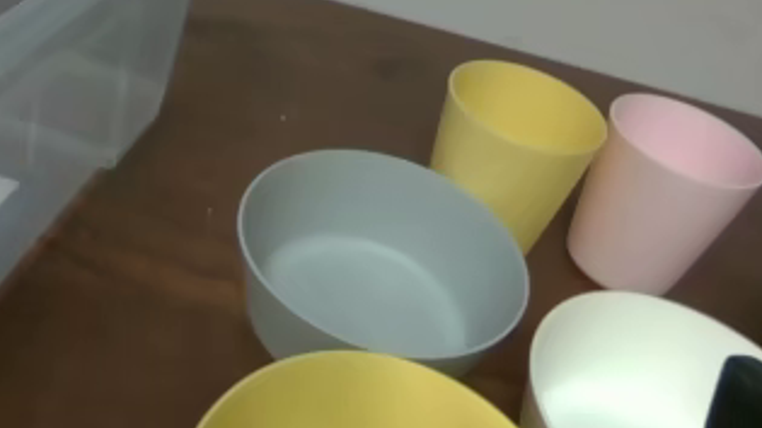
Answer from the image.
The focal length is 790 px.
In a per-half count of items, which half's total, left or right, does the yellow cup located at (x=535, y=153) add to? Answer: Right.
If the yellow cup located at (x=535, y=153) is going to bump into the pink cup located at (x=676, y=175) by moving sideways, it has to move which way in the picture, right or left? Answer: Right.
